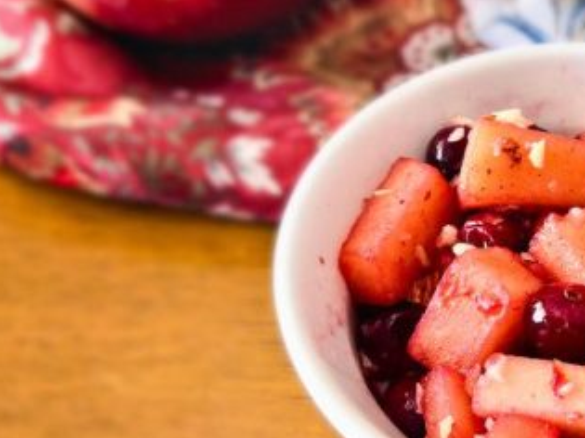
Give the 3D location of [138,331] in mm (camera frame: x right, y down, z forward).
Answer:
(-40, 29, 430)

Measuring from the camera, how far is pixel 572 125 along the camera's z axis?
387 millimetres

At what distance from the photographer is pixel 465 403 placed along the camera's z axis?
1.11 ft

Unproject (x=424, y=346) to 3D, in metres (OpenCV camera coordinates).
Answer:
(0.03, 0.03, 0.35)

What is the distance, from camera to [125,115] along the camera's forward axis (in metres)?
0.49

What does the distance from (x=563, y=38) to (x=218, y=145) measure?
0.11 metres

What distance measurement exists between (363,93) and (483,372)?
0.56 ft

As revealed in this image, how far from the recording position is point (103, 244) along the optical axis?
0.46 metres

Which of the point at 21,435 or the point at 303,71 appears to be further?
the point at 303,71

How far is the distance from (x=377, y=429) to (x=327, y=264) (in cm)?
5

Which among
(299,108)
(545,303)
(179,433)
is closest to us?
(545,303)

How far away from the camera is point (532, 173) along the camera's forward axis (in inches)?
14.3

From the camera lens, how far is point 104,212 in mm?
471

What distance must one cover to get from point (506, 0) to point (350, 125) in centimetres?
14

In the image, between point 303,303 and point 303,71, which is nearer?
point 303,303

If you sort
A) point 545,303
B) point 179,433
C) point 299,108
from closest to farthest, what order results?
point 545,303 < point 179,433 < point 299,108

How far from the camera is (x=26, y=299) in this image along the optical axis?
0.44m

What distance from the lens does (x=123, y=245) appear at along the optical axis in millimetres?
460

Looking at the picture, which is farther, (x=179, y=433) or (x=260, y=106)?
(x=260, y=106)

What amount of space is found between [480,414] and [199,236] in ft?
0.49

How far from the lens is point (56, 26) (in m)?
0.51

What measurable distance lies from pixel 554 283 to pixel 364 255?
0.04 metres

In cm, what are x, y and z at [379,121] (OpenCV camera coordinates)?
(2, -2, 38)
